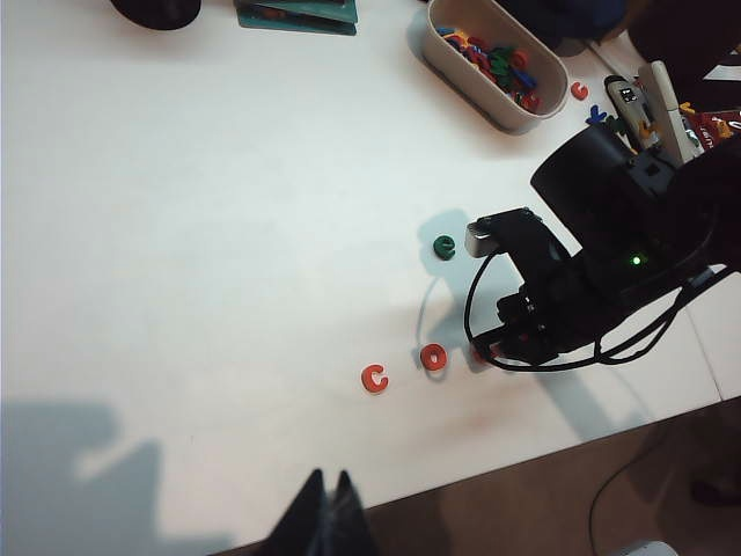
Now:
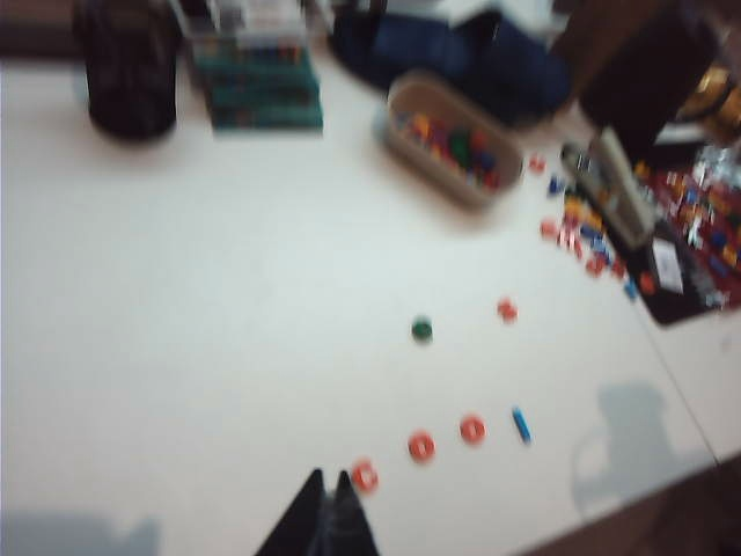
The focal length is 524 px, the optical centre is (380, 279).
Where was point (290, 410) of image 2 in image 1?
[306, 313]
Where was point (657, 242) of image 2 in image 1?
hidden
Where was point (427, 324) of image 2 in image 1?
[450, 243]
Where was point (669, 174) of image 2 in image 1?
[714, 119]
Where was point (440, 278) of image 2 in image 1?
[466, 198]
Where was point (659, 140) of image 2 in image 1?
[708, 77]
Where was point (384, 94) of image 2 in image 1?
[424, 1]
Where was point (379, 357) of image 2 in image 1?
[398, 271]
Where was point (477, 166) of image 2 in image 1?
[517, 86]
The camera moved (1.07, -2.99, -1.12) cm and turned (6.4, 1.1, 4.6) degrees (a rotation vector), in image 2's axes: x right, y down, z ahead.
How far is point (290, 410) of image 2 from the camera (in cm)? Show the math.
Same point in image 1: (306, 313)
Lens distortion: small
Corrected for the turn = (306, 313) rotated by (-6.4, -1.1, -4.6) degrees = (300, 379)
Shift in y = 379 - 410 = -31 px
Pixels from centre = 379 - 279 = 100 px
Depth = (focal length * move down - pixels from centre * move ahead) / shift = (524 * (-2.99) - 100 * (-1.12)) / (-31) = (-1566.76 - (-112)) / (-31) = -1454.76 / (-31) = 46.9 cm
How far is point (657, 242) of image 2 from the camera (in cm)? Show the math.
Same point in image 1: hidden, so can't triangulate
Depth by eye ~ 73.7 cm
